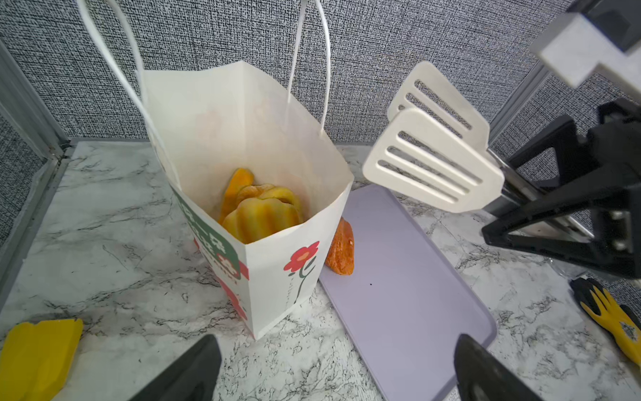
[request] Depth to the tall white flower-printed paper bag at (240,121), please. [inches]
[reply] 13.4 in
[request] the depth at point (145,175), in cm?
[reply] 49.7 cm
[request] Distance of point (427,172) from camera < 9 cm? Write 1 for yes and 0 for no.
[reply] 0
